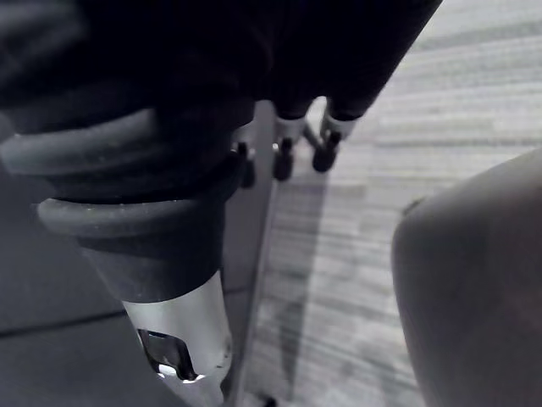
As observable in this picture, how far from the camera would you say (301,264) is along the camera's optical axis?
2.225 feet

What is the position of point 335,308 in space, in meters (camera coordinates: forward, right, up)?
(0.617, 0.174, -0.228)

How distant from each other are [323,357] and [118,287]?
0.66m

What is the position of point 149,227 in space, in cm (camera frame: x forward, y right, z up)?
(5.8, -2.6, -0.3)

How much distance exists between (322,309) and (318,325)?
4.1cm

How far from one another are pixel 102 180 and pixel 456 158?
66.8 centimetres

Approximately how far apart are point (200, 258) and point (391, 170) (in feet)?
2.06

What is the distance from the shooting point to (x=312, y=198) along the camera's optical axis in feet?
2.26

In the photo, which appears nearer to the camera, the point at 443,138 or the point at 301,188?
the point at 443,138

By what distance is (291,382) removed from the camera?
0.65 meters

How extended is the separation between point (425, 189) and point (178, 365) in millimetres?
620

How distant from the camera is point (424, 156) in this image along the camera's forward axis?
0.57 metres

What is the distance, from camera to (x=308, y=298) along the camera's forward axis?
2.144 ft

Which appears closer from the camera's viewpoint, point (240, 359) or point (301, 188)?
point (240, 359)

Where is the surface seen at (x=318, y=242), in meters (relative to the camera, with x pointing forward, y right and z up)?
(0.663, 0.141, -0.077)

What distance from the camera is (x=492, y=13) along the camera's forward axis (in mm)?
545

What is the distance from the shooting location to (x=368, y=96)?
103 millimetres

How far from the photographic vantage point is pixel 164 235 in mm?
61

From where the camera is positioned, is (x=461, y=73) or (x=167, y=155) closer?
(x=167, y=155)

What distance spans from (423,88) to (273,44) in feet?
2.27

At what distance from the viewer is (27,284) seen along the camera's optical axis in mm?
200
